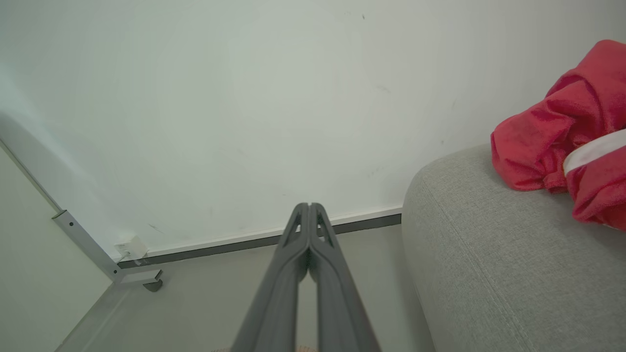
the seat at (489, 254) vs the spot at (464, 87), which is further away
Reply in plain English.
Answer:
The spot at (464, 87), I'd say.
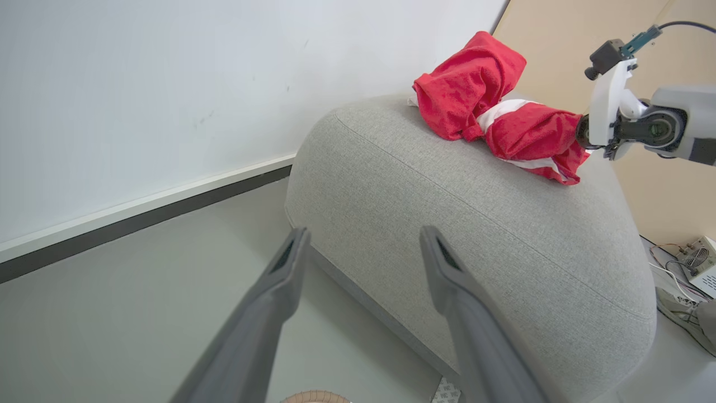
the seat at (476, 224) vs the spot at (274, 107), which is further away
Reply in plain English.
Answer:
The spot at (274, 107), I'd say.
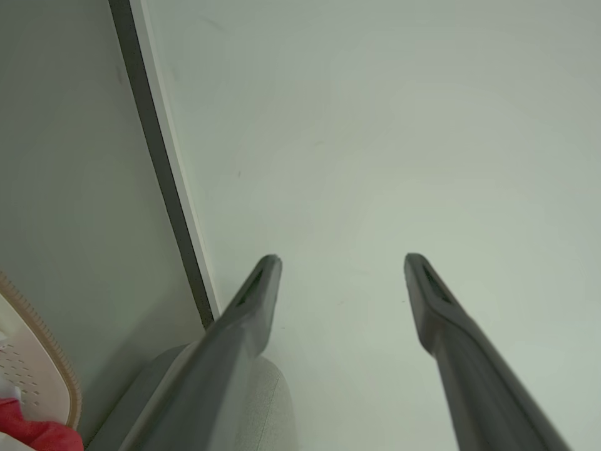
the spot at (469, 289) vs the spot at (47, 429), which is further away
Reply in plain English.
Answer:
The spot at (469, 289), I'd say.
